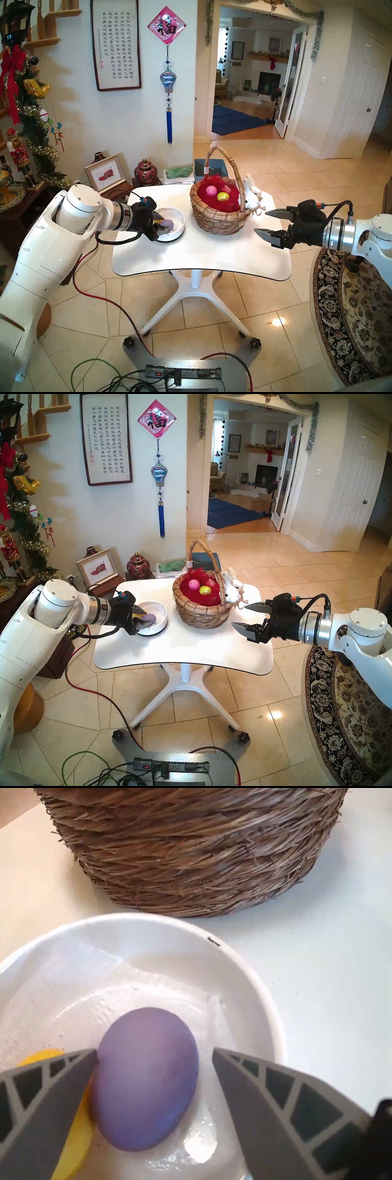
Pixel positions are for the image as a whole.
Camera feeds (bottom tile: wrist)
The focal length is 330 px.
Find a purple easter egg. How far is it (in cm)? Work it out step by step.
Pixel: (147, 1087)
Opposite edges: (134, 1151), (156, 1007)
Size in the image = √((156 - 134)² + (1151 - 1007)²) = 146 px
Physical size ≈ 5.2 cm
Distance = focal length · physical size / size in the image = 330 · 5.2 / 146 = 11.8 cm
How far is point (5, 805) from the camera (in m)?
2.288
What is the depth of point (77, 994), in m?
0.181
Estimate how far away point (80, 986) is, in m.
0.181
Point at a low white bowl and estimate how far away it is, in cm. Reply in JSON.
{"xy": [239, 984], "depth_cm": 14.2}
